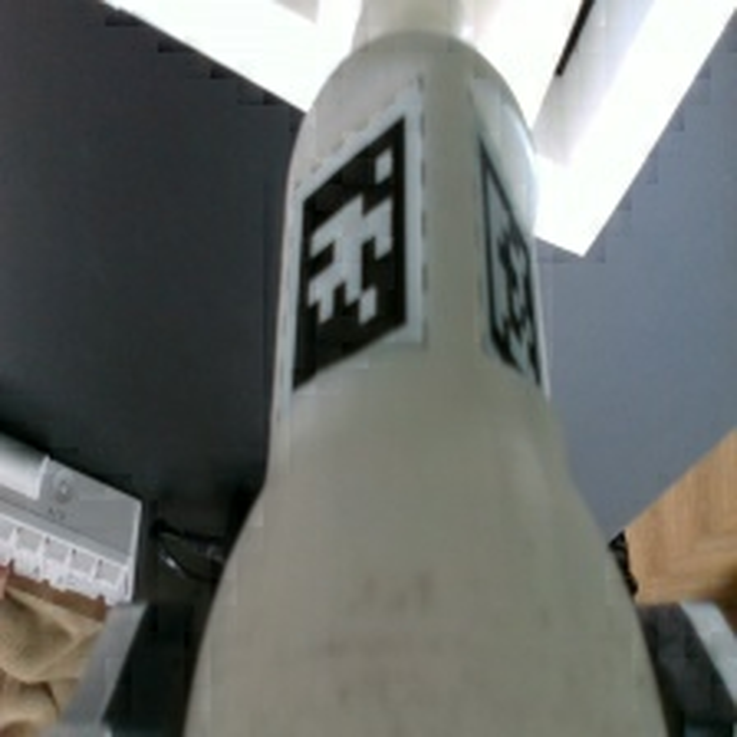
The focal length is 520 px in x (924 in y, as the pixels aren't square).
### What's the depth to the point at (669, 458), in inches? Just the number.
12

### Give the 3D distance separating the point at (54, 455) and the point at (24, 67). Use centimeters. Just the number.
23

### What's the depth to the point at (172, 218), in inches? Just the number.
10

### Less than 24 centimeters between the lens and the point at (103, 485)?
no

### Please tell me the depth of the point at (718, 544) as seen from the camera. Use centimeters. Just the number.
206

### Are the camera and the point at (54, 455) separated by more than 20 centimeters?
yes

